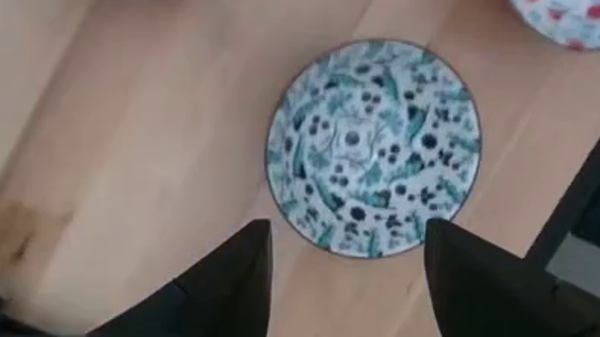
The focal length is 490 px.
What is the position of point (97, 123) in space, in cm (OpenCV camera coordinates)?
(-11.9, -2.6, 29.0)

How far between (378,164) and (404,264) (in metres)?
0.081

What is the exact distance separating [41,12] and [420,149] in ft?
0.763

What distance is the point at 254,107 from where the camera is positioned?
0.304m

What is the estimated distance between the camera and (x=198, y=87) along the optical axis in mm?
295

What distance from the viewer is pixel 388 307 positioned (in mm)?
350

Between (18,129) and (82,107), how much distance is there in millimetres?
38

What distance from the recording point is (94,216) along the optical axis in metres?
0.302

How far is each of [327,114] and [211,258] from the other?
22.2cm

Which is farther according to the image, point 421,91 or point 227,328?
point 421,91

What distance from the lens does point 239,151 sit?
0.308 metres

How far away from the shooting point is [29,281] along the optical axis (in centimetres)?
30.4

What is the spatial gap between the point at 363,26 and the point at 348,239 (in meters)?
0.131

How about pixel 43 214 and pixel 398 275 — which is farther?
pixel 398 275

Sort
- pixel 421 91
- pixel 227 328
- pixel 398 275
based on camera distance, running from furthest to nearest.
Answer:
pixel 398 275, pixel 421 91, pixel 227 328

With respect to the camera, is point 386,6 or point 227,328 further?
point 386,6

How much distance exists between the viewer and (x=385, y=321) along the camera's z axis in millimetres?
353

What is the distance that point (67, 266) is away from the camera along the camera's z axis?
1.004ft

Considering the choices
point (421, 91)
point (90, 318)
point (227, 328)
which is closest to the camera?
point (227, 328)

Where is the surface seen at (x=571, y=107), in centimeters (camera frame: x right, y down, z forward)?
(19.1, -4.3, 34.0)

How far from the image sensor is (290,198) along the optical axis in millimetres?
273

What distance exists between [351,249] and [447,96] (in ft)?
0.333

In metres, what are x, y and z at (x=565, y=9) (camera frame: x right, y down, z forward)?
(0.166, -0.099, 0.300)
